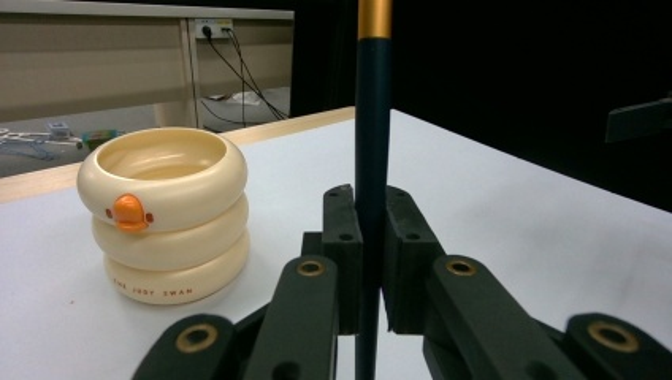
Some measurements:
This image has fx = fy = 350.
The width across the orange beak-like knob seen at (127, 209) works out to 0.7 inches.
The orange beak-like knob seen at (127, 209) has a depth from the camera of 7.3 inches.
